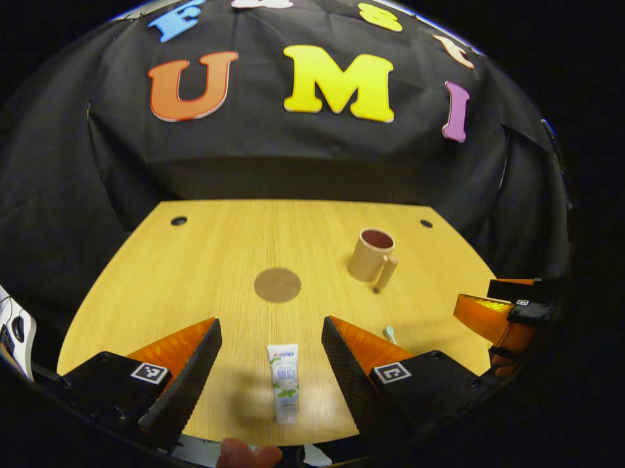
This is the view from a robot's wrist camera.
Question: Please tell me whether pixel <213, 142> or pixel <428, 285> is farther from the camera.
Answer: pixel <213, 142>

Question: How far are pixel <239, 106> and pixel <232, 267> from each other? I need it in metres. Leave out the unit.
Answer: 0.445

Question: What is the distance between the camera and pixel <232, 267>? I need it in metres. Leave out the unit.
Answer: 0.350

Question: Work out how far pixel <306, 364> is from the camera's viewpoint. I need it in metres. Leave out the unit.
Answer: 0.217

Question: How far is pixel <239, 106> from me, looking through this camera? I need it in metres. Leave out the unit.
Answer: 0.410

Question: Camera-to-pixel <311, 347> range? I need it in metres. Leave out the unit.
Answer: 0.241

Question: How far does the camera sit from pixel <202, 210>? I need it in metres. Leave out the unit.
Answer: 0.512

